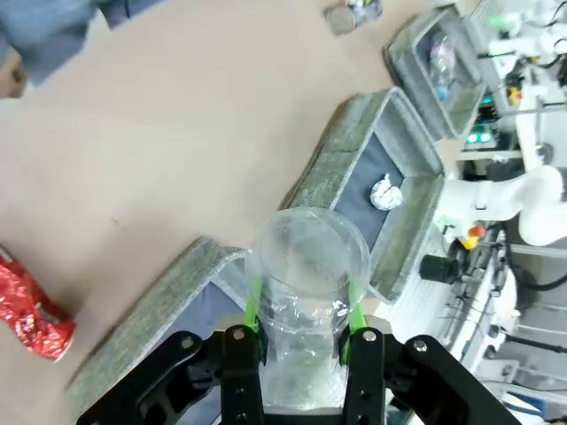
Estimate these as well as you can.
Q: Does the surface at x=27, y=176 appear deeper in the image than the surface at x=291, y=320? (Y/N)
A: Y
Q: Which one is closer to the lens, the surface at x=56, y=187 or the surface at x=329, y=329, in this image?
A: the surface at x=329, y=329
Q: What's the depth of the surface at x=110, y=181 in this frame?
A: about 327mm
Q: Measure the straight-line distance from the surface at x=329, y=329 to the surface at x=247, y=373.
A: about 41mm
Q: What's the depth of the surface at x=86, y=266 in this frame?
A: about 302mm
